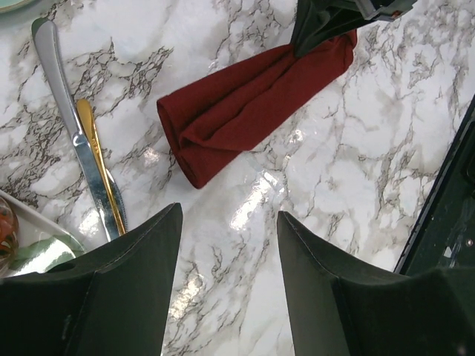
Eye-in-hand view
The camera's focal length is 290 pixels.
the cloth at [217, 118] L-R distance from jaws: left 0.013 m
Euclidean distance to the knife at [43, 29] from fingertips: 0.252 m
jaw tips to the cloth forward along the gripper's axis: 0.126 m
